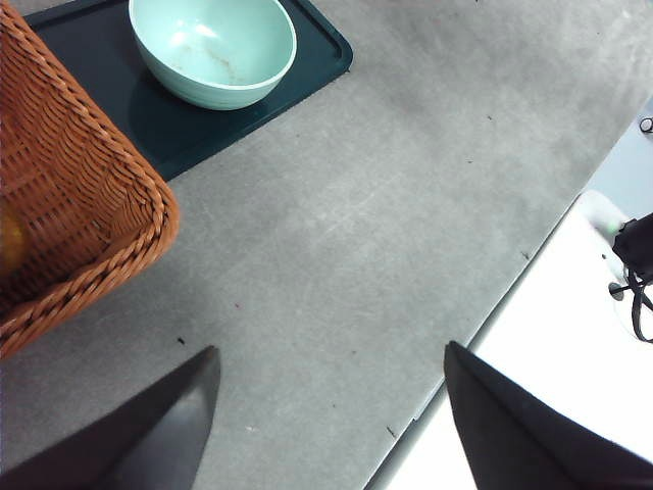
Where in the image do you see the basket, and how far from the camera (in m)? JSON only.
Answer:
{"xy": [71, 194], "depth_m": 0.303}

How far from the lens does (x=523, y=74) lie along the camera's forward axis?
55.9 cm

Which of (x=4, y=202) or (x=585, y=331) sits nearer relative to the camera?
(x=4, y=202)

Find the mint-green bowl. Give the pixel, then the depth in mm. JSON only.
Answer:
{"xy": [213, 46], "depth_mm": 400}

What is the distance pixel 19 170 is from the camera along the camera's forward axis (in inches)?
11.75

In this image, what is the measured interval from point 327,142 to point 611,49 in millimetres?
508

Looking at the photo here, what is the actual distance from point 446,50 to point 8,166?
0.44 m

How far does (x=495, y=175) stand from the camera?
473 mm

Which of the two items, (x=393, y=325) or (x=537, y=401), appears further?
(x=393, y=325)

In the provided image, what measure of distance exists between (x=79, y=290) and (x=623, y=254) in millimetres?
490

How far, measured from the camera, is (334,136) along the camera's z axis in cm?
41.6

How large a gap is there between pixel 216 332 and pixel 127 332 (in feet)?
0.18

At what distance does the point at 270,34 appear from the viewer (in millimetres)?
384

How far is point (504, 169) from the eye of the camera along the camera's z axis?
480mm

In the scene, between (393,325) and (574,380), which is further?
(574,380)

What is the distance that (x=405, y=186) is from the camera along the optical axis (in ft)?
1.39

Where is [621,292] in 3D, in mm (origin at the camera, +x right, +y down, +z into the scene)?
(288, 47, 467)

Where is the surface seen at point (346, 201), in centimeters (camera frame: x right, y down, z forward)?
(1.0, -3.7, 39.3)

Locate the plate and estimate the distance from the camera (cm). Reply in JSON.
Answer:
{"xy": [183, 128], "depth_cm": 36.0}

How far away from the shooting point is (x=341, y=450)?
1.024ft
